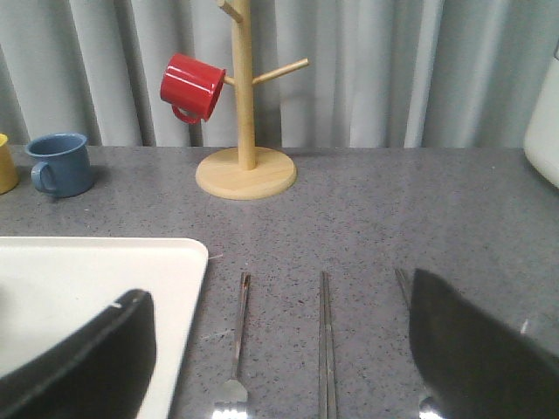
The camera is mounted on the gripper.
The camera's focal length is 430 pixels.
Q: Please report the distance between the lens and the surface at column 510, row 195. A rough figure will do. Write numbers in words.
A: twenty-three inches
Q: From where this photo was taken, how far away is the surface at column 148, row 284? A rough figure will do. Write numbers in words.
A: seventeen inches
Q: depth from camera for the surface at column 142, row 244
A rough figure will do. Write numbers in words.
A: nineteen inches
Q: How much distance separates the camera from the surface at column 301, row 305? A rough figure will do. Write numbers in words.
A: sixteen inches
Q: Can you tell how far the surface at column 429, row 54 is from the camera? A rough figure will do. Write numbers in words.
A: twenty-five inches
